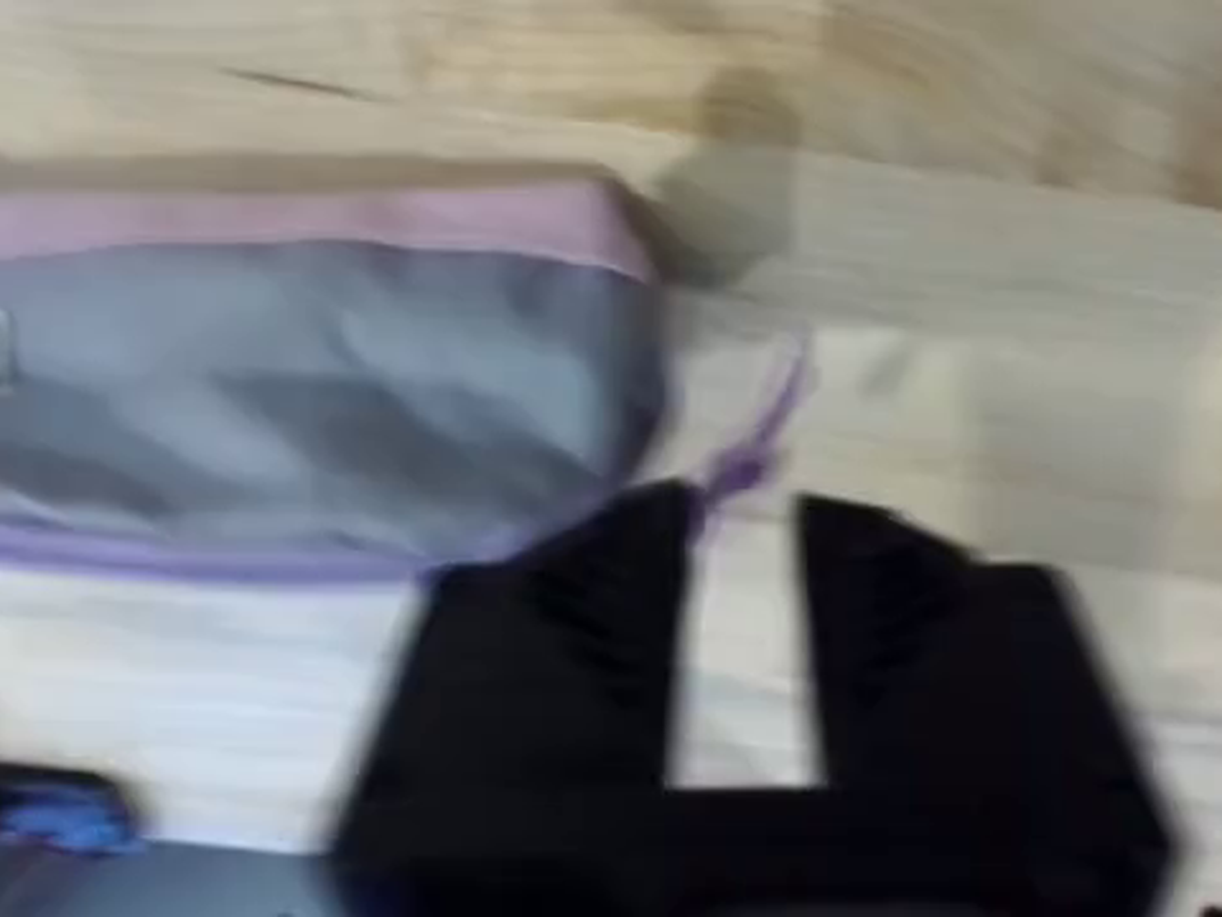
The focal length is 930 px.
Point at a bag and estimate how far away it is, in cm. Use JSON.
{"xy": [294, 370], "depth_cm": 20.7}
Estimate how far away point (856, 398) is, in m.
0.281
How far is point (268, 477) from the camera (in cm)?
20.3
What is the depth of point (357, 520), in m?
0.203
